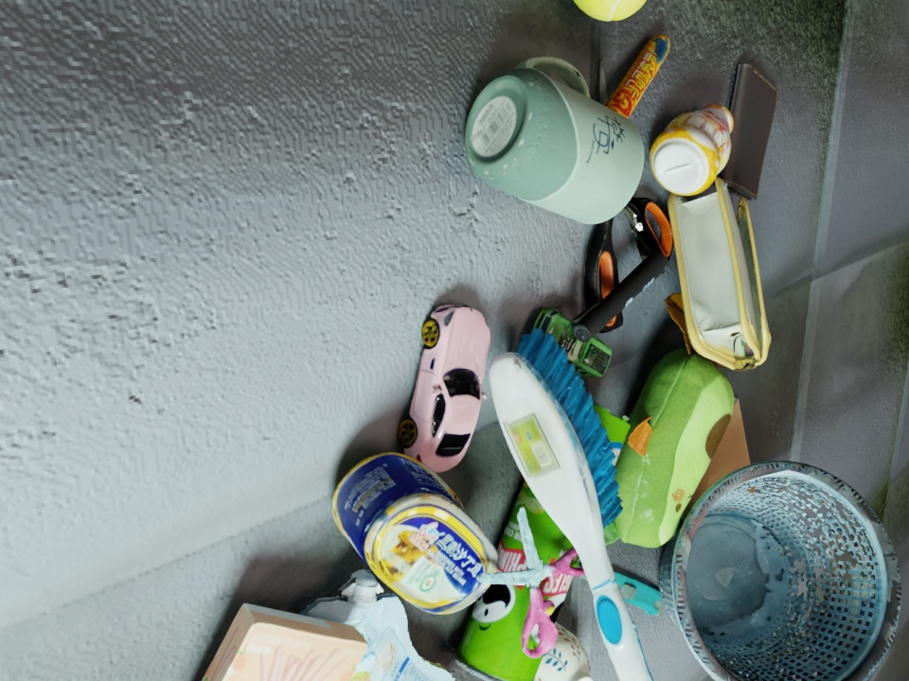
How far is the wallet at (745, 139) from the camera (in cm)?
90.3
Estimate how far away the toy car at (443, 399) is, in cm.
61.7
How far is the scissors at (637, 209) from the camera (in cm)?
74.3
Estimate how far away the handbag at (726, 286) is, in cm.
84.1
